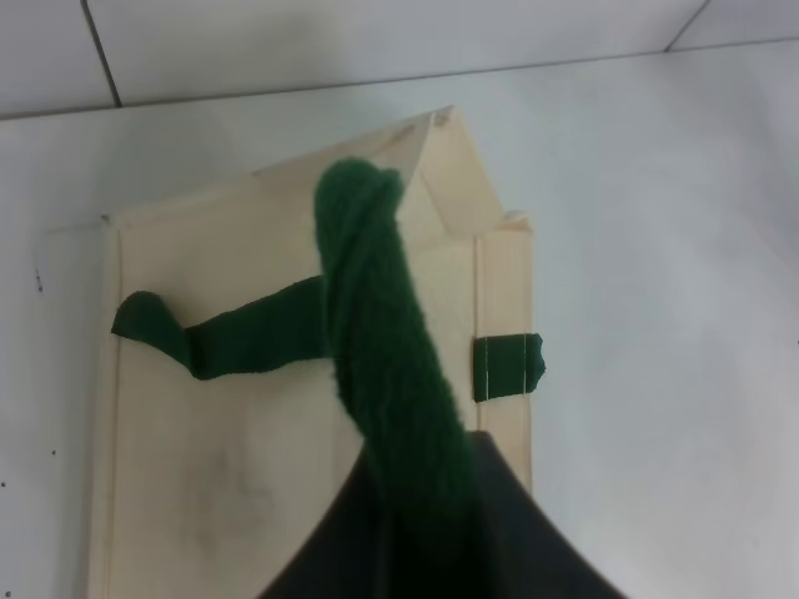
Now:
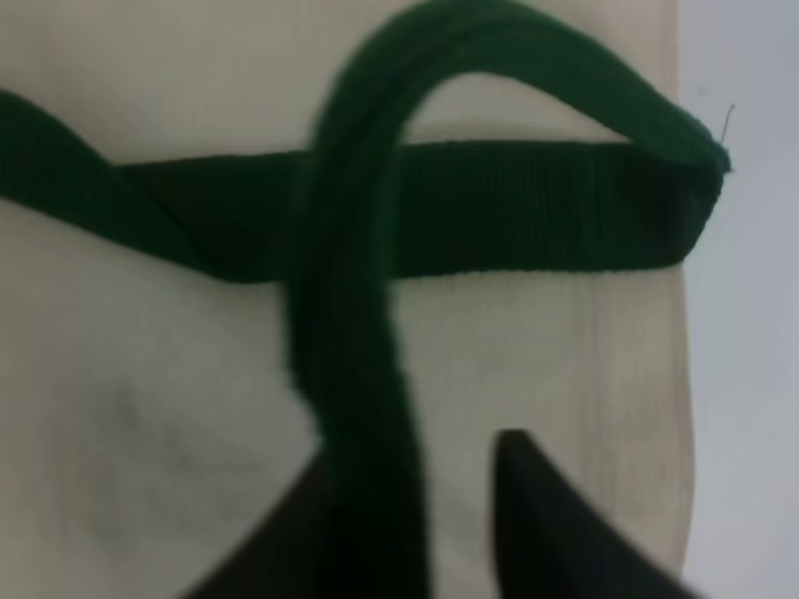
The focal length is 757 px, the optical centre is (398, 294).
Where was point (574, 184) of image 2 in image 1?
[525, 360]
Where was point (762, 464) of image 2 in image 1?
[675, 557]
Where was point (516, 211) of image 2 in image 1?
[490, 374]
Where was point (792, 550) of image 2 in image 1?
out of view
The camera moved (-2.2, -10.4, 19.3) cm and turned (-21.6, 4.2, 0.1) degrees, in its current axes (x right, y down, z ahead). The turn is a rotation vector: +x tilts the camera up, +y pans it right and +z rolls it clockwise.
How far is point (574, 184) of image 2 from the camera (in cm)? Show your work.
Same point in image 1: (525, 360)
Lens distortion: small
Without the rotation = (525, 360) rotated by (21.6, -4.2, -0.1) degrees = (472, 69)
Disparity in y = 69 - 184 = -115 px
Pixels from centre = 69 - 294 = -225 px
Depth = (focal length * move down - pixels from centre * move ahead) / disparity = (757 * (-10.4) - (-225) * 19.3) / (-115) = (-7872.8 - (-4342.5)) / (-115) = -3530.3 / (-115) = 30.7 cm
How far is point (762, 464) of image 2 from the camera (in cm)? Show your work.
Same point in image 1: (675, 557)
Lens distortion: small
Without the rotation = (675, 557) rotated by (21.6, -4.2, -0.1) degrees = (600, 259)
Disparity in y = 259 - 464 = -205 px
Pixels from centre = 259 - 294 = -35 px
Depth = (focal length * move down - pixels from centre * move ahead) / disparity = (757 * (-10.4) - (-35) * 19.3) / (-205) = (-7872.8 - (-675.5)) / (-205) = -7197.3 / (-205) = 35.1 cm
